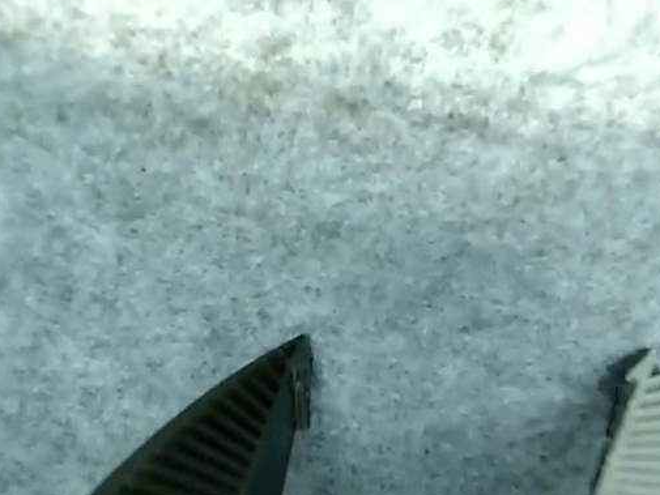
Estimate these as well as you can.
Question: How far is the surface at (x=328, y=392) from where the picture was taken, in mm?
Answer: Looks like 118mm.

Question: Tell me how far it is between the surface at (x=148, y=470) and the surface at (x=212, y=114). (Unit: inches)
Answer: About 2.3in.

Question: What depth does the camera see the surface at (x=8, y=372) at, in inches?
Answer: The depth is 4.8in.

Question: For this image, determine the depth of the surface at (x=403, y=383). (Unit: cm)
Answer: It's roughly 11.7cm from the lens.

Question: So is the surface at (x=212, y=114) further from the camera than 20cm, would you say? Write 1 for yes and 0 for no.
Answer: 0

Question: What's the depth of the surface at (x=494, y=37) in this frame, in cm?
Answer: About 9.5cm from the camera.

